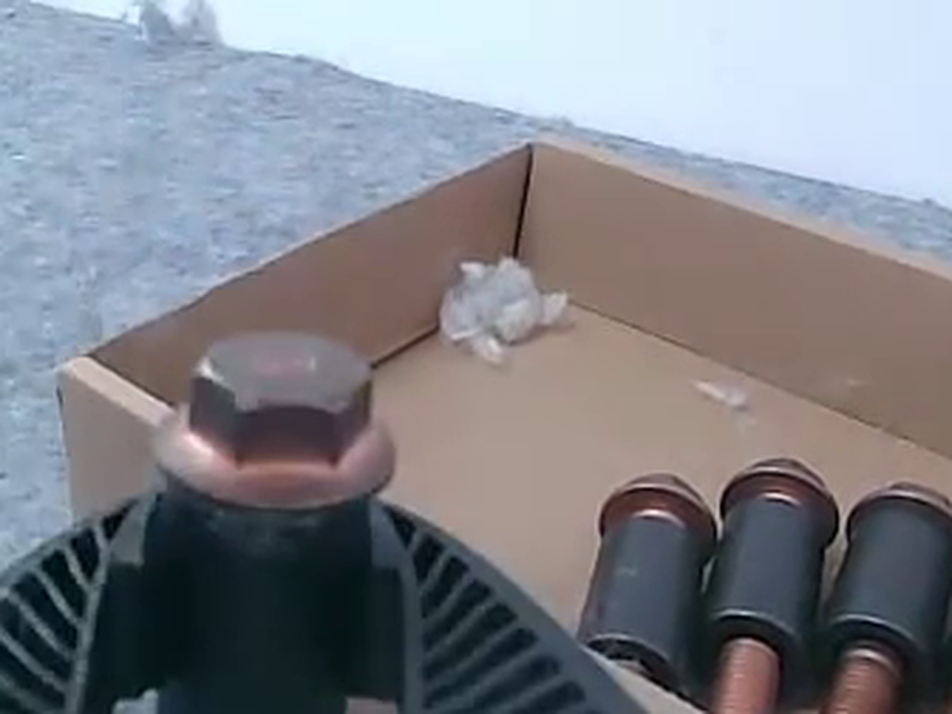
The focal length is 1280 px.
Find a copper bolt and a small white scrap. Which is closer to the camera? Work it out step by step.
Copper bolt: at (279, 417), depth ≈ 11.1 cm
Small white scrap: at (497, 304), depth ≈ 31.7 cm
Compare the depths: 11.1 < 31.7
Closer: copper bolt
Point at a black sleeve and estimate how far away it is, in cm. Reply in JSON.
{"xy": [250, 681], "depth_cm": 11.6}
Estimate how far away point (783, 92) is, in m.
0.425
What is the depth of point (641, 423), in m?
0.290
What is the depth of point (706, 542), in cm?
22.9
